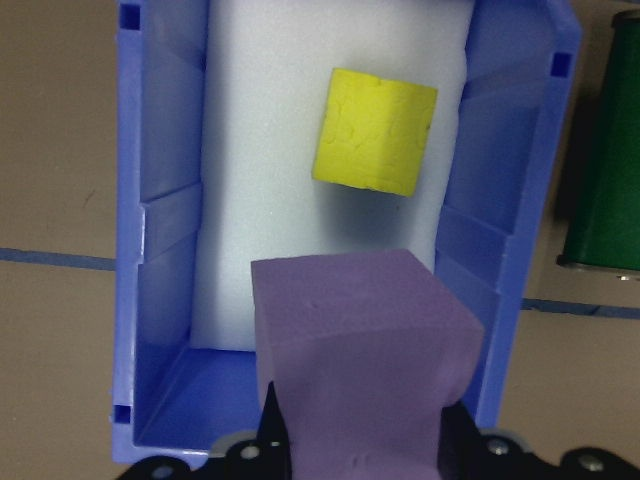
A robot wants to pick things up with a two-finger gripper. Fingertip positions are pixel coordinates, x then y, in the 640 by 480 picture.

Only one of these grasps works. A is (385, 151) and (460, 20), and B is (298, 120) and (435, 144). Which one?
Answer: B

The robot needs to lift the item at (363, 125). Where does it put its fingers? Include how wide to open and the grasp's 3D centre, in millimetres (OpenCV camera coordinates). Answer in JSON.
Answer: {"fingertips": [[302, 122], [431, 147]], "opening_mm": 82, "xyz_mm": [27, -65, 285]}

